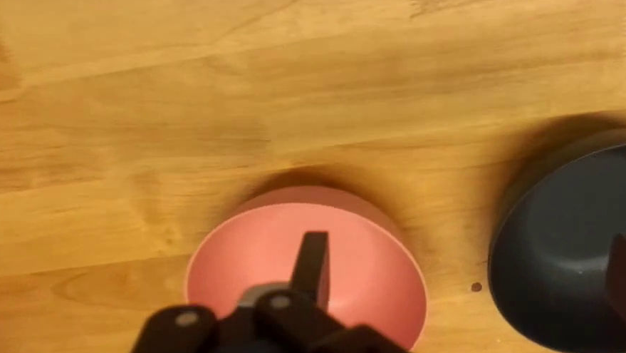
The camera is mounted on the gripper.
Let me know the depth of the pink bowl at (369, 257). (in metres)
0.410m
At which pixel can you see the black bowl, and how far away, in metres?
(575, 207), 0.366m
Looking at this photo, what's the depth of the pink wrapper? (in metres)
No pink wrapper in view, so I can't say.
